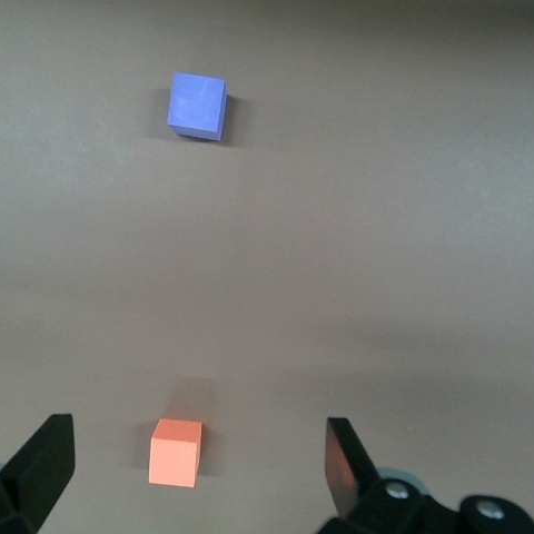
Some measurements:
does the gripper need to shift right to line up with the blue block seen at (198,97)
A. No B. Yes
A
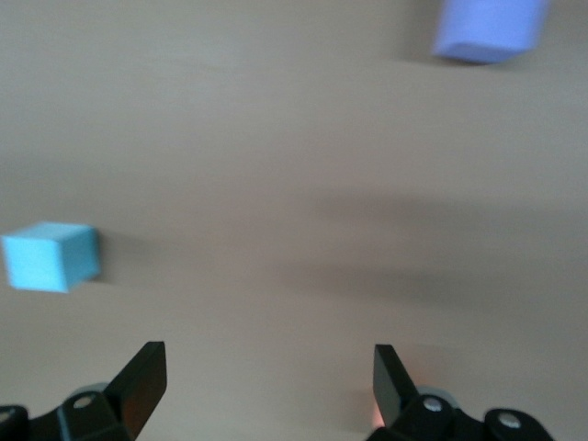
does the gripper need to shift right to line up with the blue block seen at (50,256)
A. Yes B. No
B
